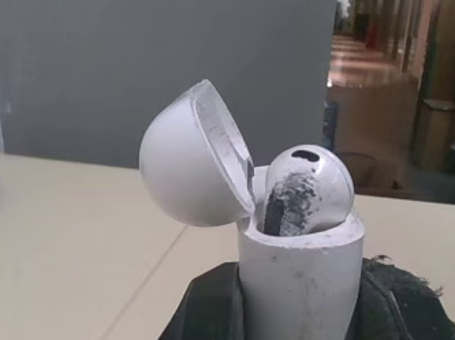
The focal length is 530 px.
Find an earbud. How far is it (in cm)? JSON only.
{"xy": [310, 187], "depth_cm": 8.2}
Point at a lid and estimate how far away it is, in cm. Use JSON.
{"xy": [194, 157], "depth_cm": 7.8}
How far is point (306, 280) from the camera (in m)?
0.078
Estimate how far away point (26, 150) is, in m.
0.822
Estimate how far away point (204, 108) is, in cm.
8.2
